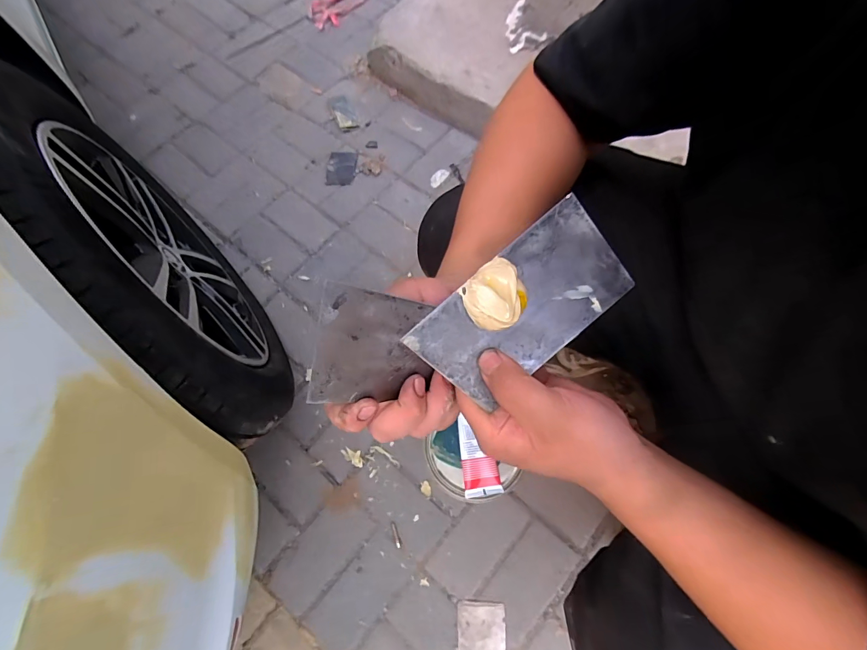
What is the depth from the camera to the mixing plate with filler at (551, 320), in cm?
24.5
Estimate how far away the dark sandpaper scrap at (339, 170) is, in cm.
100.2
